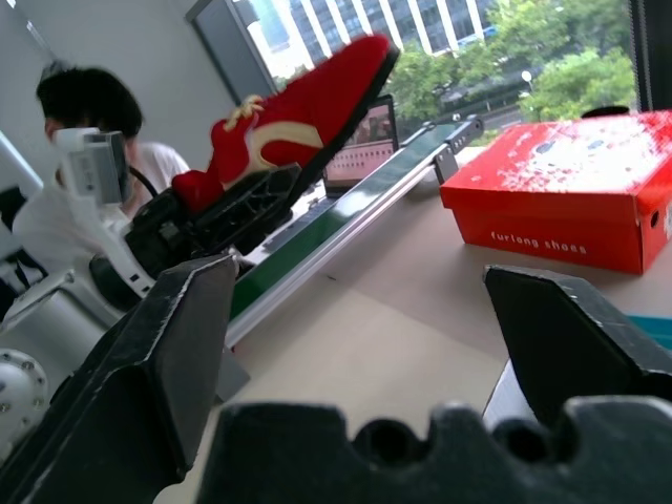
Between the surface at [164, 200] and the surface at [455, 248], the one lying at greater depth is the surface at [455, 248].
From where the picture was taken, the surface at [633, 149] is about 28.5 cm away.
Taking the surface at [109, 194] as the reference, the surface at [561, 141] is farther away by 12.2 cm.
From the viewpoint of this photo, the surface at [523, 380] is 8.6 cm away.
